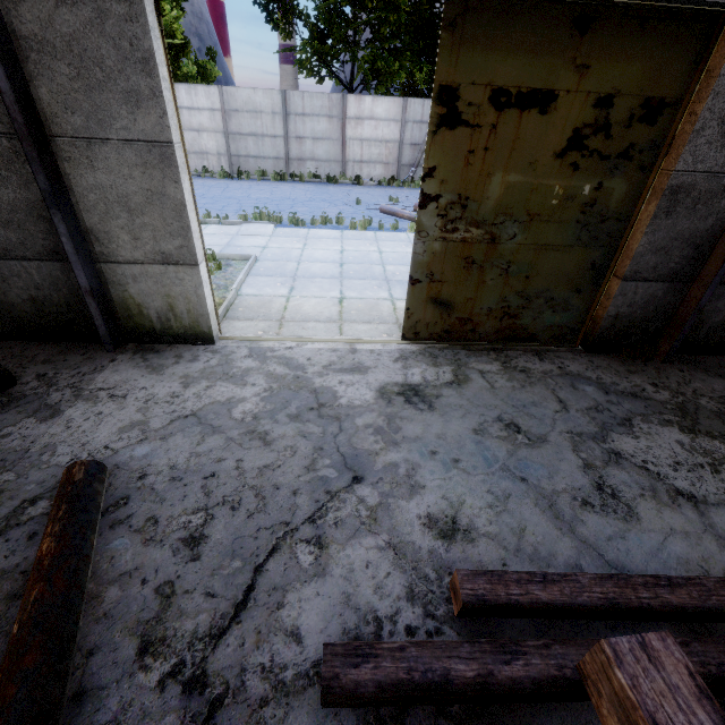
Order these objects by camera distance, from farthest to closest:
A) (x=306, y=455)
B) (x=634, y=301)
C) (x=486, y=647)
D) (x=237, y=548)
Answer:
(x=634, y=301), (x=306, y=455), (x=237, y=548), (x=486, y=647)

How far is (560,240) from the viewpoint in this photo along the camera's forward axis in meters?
4.82

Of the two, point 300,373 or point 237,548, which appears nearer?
point 237,548

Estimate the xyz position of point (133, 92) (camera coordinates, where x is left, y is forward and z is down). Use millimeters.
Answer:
(2268, 3584, -2671)

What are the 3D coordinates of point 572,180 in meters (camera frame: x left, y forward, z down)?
(-2.55, 4.41, -2.21)

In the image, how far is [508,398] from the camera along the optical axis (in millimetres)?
4586

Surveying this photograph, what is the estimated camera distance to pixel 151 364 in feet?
15.7

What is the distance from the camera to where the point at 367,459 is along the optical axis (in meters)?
3.65

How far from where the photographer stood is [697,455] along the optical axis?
3.93 m

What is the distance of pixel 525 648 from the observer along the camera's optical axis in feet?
7.26

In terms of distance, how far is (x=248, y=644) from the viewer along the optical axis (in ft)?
7.70

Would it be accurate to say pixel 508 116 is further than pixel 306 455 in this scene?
Yes

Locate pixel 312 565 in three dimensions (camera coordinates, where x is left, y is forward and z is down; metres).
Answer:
(0.39, 2.77, 1.55)

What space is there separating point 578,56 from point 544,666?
5337 mm

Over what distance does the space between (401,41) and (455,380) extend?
21.2 meters

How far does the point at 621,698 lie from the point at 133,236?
541 centimetres

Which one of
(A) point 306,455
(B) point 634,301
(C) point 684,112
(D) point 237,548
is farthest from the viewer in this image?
(B) point 634,301

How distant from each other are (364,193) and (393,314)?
480 inches

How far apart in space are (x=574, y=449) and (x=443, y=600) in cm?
229

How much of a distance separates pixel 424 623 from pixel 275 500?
1512mm

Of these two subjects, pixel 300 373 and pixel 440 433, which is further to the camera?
pixel 300 373

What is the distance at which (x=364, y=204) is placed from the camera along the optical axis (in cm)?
1437

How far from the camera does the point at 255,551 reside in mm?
2840
